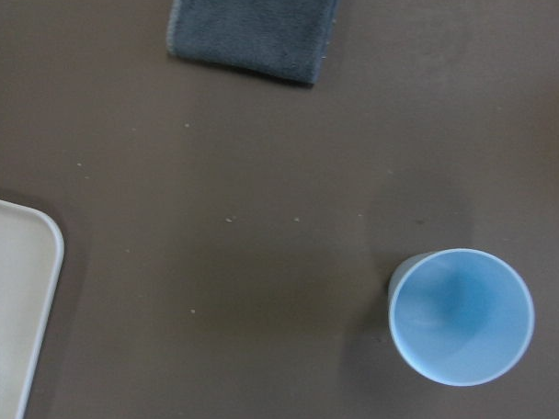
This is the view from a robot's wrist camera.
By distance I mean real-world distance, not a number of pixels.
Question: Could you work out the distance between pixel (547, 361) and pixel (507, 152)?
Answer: approx 0.155m

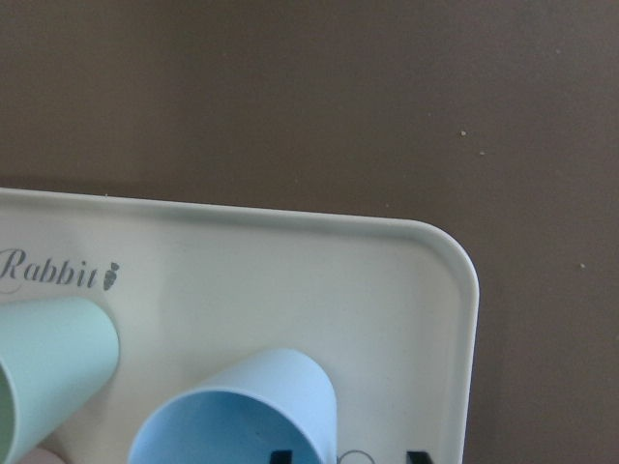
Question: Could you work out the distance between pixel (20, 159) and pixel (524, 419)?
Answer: approx 0.307m

